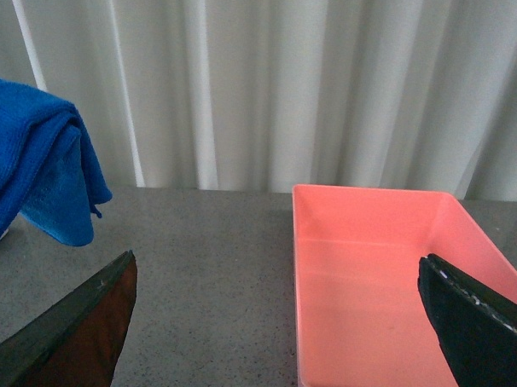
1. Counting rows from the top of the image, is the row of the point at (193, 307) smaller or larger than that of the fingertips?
Larger.
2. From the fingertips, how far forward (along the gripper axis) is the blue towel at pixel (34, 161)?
16.6 centimeters.
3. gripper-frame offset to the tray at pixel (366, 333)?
Right 14.0 centimeters, then down 29.0 centimeters, then forward 19.0 centimeters.
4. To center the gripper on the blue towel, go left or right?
Left.
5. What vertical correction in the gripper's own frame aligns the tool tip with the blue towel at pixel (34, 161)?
Down 4.8 centimeters.
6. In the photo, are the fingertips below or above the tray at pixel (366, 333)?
Above.
